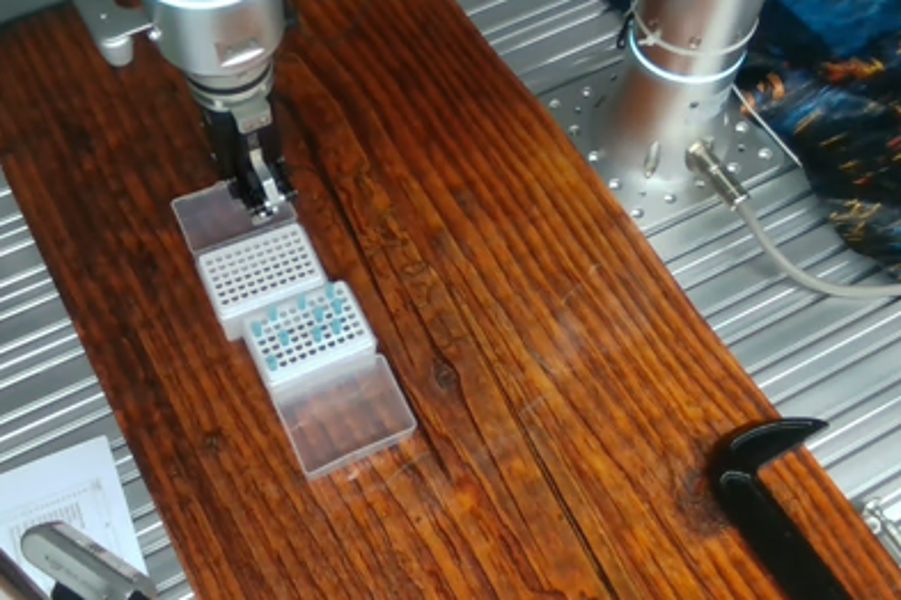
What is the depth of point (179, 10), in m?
0.725
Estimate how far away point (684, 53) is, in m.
1.078
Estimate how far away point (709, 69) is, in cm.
109.6
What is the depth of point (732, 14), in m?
1.032
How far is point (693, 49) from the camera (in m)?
1.070
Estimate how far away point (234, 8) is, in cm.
72.3
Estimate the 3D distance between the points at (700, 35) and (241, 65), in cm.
50.5
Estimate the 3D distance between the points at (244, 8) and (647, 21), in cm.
50.5
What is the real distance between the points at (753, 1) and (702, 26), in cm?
5.2
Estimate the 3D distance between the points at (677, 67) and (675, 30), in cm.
4.8
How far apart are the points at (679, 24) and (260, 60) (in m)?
0.473
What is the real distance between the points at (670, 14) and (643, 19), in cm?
4.6
